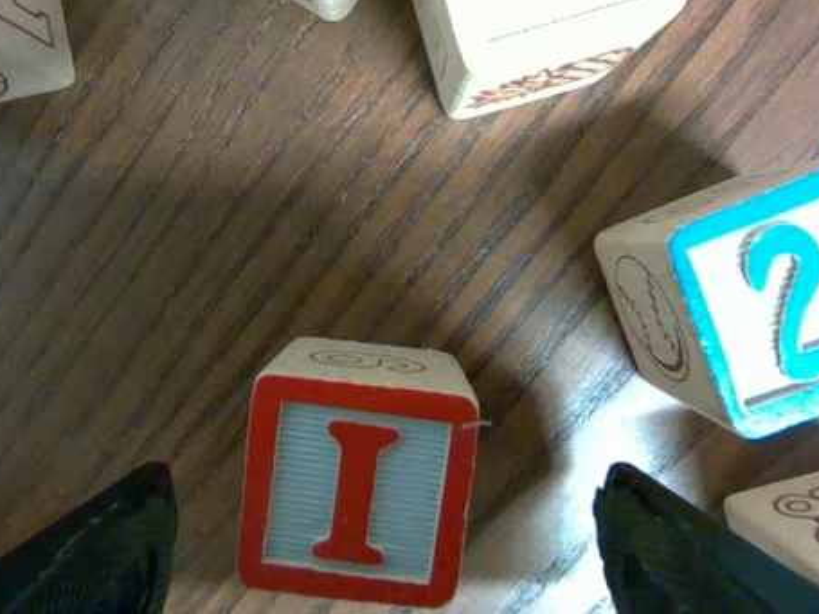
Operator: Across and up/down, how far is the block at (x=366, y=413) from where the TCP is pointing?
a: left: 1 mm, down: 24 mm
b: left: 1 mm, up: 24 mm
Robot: b: left: 1 mm, up: 24 mm
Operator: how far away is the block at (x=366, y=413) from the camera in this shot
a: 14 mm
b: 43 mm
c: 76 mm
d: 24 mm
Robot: c: 76 mm
